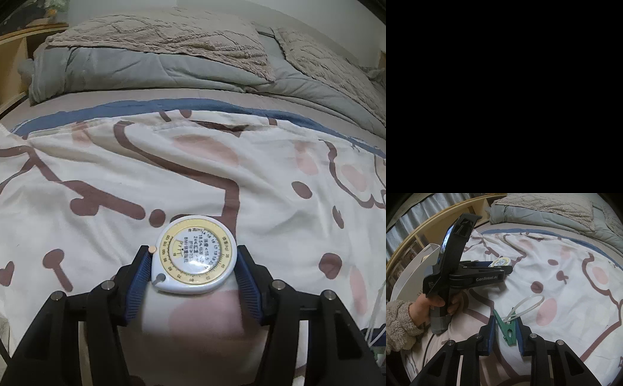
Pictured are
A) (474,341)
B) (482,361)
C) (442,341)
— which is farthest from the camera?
(442,341)

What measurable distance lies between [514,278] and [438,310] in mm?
156

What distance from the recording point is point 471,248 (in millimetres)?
343

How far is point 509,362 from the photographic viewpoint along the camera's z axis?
0.10 metres

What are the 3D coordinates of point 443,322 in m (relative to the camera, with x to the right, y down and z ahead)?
(-0.120, 0.052, 0.142)

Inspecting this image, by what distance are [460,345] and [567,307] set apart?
148 millimetres

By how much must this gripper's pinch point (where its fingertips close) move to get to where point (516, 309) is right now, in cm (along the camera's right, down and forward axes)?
(1.6, -1.4, 1.0)

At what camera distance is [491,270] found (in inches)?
5.31

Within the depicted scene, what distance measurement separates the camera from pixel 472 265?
0.637 feet

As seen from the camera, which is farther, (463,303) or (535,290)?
(463,303)

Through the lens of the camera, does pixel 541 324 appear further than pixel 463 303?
No

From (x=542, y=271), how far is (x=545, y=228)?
1.237 ft

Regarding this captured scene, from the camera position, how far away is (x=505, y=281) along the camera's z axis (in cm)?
18.1

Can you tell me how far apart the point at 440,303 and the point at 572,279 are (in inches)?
8.95

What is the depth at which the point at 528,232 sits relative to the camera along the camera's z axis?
9.46 inches

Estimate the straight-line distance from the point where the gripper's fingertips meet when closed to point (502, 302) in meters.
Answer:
0.03

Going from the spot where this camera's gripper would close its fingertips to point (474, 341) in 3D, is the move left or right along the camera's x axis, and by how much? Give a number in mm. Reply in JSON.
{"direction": "left", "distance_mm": 28}

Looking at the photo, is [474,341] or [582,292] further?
[582,292]

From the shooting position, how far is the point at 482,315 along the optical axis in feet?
0.48

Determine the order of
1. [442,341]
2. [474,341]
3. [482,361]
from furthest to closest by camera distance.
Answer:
[442,341] > [482,361] > [474,341]

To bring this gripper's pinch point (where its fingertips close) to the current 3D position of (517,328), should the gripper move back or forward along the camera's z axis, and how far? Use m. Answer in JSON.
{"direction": "back", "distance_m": 0.033}

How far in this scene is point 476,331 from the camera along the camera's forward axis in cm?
13.1

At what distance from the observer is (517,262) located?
20.6 cm

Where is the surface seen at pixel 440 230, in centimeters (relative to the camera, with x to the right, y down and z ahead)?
(-62.5, -63.0, 55.1)

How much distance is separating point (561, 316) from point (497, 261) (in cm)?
18.6

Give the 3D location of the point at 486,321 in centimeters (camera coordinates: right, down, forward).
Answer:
(-2.9, 4.1, 13.8)

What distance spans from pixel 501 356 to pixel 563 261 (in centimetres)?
21.1
